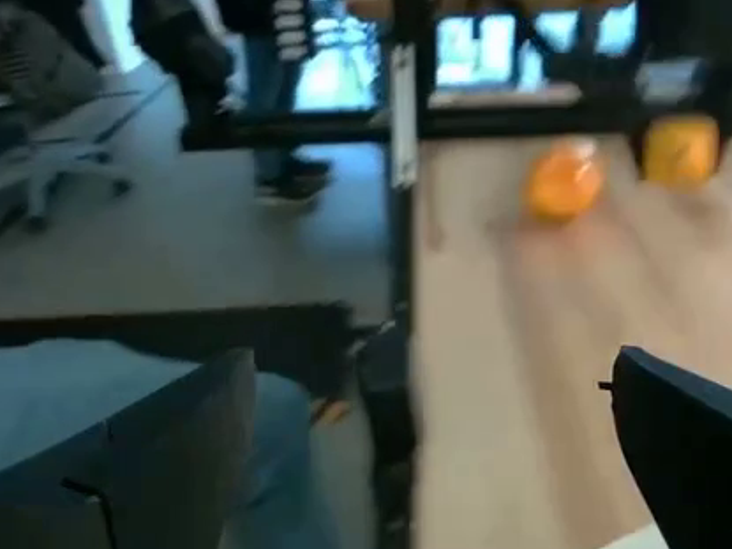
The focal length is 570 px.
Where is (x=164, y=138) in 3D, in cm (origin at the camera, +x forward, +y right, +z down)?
(326.6, -111.3, -75.3)

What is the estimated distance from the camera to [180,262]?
7.183 ft

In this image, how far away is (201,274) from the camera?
6.914 feet

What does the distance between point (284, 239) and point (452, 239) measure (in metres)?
1.811

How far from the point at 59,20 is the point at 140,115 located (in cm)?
143.0

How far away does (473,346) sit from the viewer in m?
0.380

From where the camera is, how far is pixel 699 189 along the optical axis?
1.760ft

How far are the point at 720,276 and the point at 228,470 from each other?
44.0 centimetres

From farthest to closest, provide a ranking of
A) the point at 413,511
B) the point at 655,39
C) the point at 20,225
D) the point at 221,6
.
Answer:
1. the point at 20,225
2. the point at 221,6
3. the point at 655,39
4. the point at 413,511

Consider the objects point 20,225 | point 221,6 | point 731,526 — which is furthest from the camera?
point 20,225

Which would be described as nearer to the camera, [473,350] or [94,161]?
[473,350]

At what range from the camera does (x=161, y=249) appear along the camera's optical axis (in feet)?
7.464

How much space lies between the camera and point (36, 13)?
2110mm

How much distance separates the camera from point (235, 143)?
0.709 meters

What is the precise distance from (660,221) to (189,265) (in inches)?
74.71

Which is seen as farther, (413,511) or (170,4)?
(170,4)

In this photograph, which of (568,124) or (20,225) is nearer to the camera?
(568,124)

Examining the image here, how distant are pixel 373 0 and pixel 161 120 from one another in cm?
231.1

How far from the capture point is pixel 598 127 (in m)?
0.655

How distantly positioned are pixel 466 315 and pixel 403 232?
0.431 ft

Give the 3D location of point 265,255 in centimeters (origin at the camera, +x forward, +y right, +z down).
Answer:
(217.4, -37.1, -7.1)

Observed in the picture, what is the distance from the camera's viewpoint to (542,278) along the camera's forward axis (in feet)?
1.437

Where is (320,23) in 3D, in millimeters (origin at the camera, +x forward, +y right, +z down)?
(1768, -137, -760)
